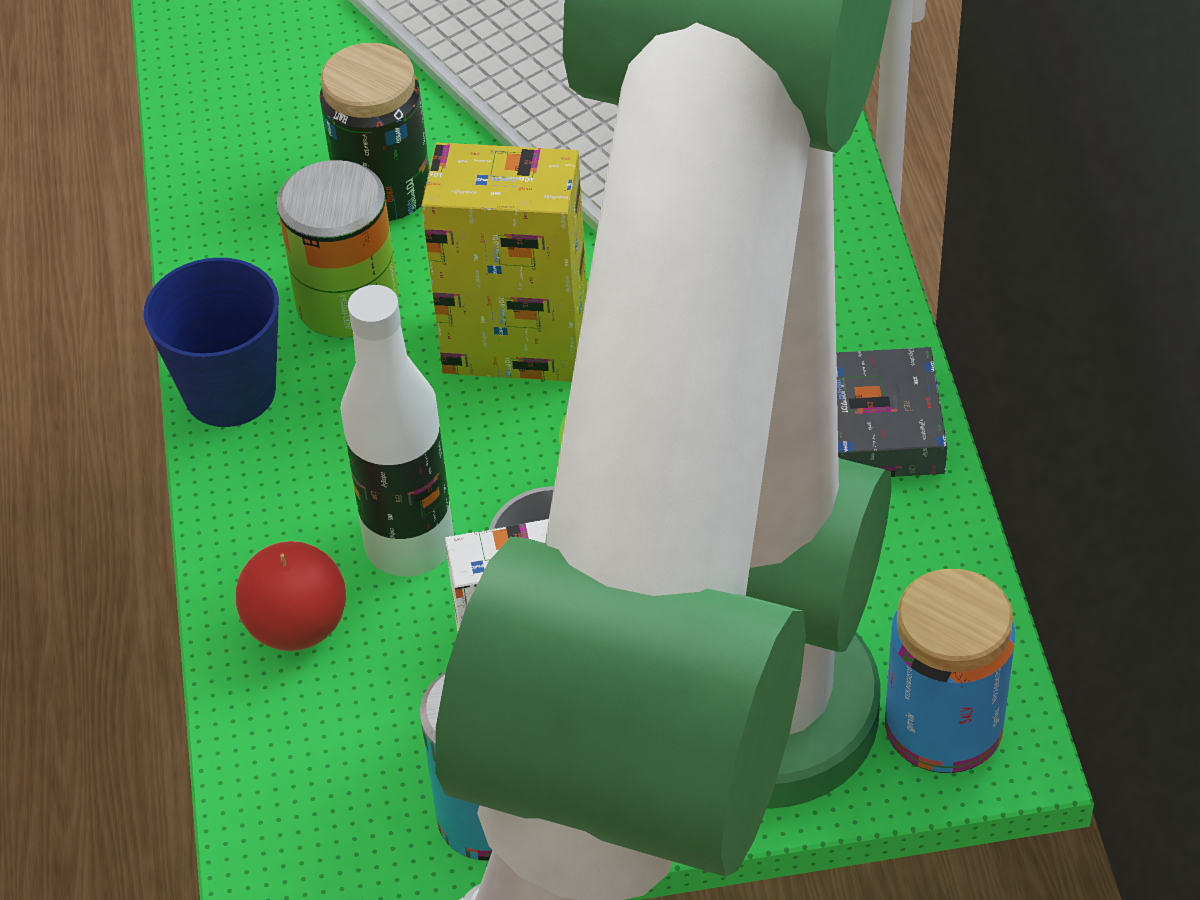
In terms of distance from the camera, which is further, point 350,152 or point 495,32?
point 495,32

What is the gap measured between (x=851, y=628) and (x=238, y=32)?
83.8 centimetres

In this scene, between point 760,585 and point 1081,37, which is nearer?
point 760,585

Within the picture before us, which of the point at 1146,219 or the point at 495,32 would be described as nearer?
the point at 1146,219

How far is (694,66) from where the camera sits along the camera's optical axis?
1.128 metres

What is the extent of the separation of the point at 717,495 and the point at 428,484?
66.8cm

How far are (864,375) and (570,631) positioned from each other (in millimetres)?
833

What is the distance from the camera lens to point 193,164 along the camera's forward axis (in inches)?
80.39

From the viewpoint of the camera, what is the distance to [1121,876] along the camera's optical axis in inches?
91.09

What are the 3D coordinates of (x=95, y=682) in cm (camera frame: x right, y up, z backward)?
(-46.8, -21.6, -251.6)

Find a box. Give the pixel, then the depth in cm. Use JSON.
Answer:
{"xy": [506, 259], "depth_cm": 179.8}

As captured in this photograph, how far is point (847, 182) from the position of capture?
200.2 cm

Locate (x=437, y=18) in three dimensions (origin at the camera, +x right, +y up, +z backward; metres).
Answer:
(-0.127, 0.336, -2.112)

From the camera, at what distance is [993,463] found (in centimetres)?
257.1

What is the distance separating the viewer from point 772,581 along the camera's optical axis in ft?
4.952

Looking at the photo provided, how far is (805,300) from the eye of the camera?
1315 mm

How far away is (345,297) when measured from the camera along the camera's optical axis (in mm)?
1885

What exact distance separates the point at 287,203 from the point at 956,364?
39.23 inches
